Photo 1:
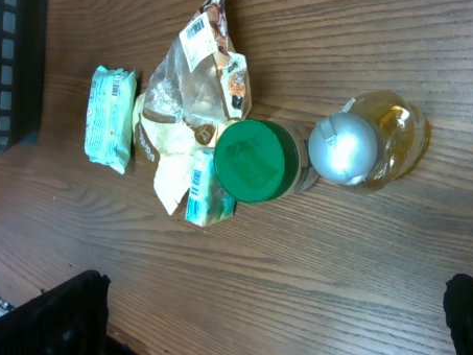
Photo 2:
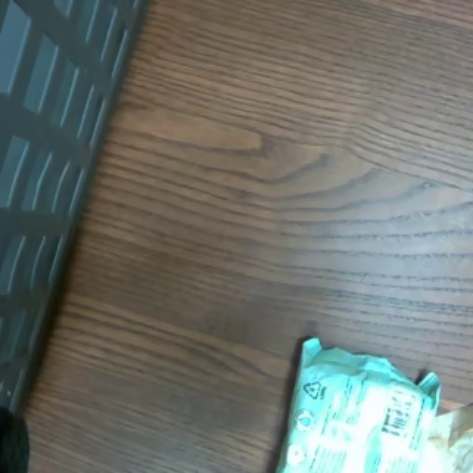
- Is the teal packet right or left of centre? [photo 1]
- Left.
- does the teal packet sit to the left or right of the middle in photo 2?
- Right.
